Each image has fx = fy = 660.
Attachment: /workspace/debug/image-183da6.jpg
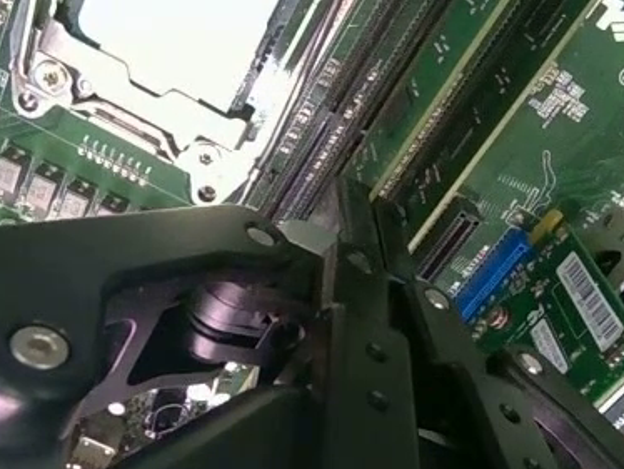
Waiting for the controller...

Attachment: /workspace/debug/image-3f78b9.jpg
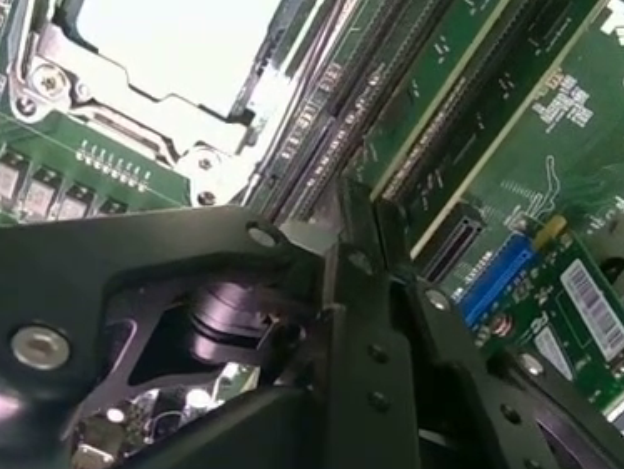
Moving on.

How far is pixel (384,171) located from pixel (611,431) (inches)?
3.7
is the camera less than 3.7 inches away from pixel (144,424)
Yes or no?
No
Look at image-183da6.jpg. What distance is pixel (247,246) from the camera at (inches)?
4.5
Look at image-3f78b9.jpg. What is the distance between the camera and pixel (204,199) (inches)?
7.6
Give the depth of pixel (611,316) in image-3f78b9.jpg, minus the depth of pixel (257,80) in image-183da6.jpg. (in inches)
-1.2
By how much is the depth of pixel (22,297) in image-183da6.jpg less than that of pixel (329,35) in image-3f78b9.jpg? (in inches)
3.6
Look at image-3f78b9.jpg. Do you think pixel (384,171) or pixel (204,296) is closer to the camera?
pixel (204,296)
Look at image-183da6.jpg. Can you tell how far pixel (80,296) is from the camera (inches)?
3.2
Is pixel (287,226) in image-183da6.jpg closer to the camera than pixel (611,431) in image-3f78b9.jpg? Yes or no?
No
